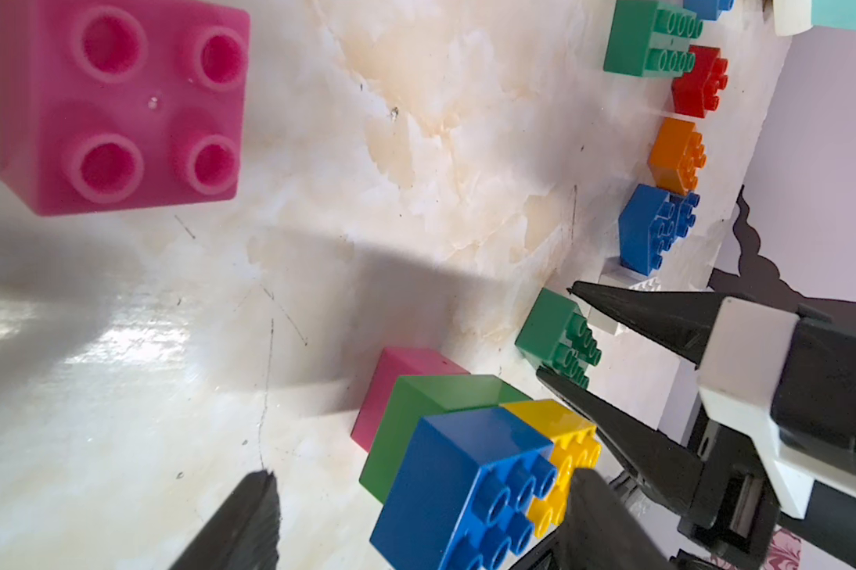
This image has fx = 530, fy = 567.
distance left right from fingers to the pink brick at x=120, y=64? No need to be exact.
4 cm left
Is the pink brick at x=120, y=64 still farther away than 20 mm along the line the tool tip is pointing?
no
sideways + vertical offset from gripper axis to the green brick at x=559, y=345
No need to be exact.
7 cm right, 8 cm down
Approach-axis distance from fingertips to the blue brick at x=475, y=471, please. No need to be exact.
2 cm
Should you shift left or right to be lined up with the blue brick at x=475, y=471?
right
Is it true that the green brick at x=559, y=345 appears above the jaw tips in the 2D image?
yes
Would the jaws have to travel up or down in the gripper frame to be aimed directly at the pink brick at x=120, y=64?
up
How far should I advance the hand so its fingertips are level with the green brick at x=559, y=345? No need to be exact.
13 cm
